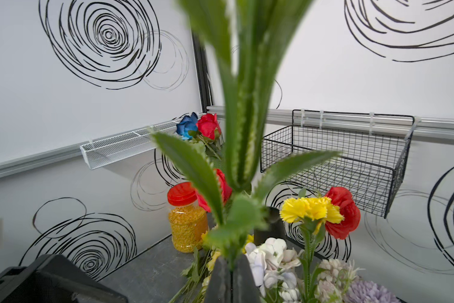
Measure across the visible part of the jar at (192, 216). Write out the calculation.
Actual size ≈ 12.4 cm
Opposite edges: (169, 220), (206, 214)
Size in pixels = √((206 − 169)² + (220 − 214)²) = 37 px
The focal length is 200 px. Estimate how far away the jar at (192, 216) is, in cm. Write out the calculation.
Depth = focal length × actual size / size in pixels = 200 × 12.4 / 37 = 67.0 cm
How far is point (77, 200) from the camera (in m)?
0.63
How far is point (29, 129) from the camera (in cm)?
53.0
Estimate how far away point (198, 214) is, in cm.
69.2
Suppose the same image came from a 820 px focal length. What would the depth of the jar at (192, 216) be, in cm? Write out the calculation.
Depth = focal length × actual size / size in pixels = 820 × 12.4 / 37 = 274.8 cm
